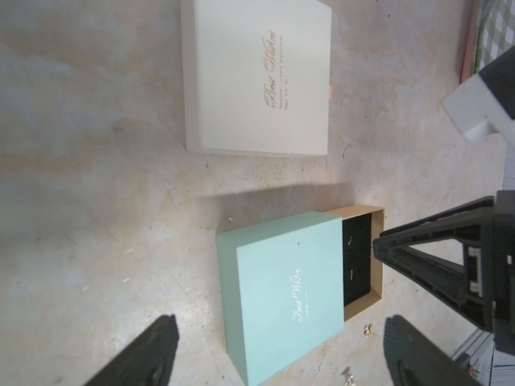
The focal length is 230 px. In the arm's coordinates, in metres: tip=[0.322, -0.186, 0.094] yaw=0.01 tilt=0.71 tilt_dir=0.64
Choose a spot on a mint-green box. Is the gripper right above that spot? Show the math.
Mint-green box: pixel (280, 257)
Spot straight below the gripper: (207, 261)
Error right in the picture ≈ 0.036 m
Error up in the picture ≈ 0.006 m
Picture right, in the arm's axes = (cos(yaw), sin(yaw)) = (cos(0.01), sin(0.01)) = (1.000, 0.010)
Picture up, in the arm's axes = (-sin(yaw), cos(yaw)) = (-0.010, 1.000)
Move = error right × picture right + error up × picture up = 0.036 × (1.000, 0.010) + 0.006 × (-0.010, 1.000) = (0.036, 0.006) m
Target = tip + move = (0.322, -0.186) + (0.036, 0.006) = (0.358, -0.180) m
Length of the move = √(0.036² + 0.006²) = 0.036 m
Lined up (within 0.02 m)? 0.036 ≥ 0.02, so no
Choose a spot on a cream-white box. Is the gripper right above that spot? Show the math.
Cream-white box: pixel (255, 29)
Spot straight below the gripper: (207, 261)
Error right in the picture ≈ 0.017 m
Error up in the picture ≈ 0.133 m
Picture right, in the arm's axes = (cos(yaw), sin(yaw)) = (cos(0.01), sin(0.01)) = (1.000, 0.010)
Picture up, in the arm's axes = (-sin(yaw), cos(yaw)) = (-0.010, 1.000)
Move = error right × picture right + error up × picture up = 0.017 × (1.000, 0.010) + 0.133 × (-0.010, 1.000) = (0.016, 0.133) m
Target = tip + move = (0.322, -0.186) + (0.016, 0.133) = (0.338, -0.053) m
Length of the move = √(0.016² + 0.133²) = 0.134 m
Lined up (within 0.02 m)? 0.134 ≥ 0.02, so no
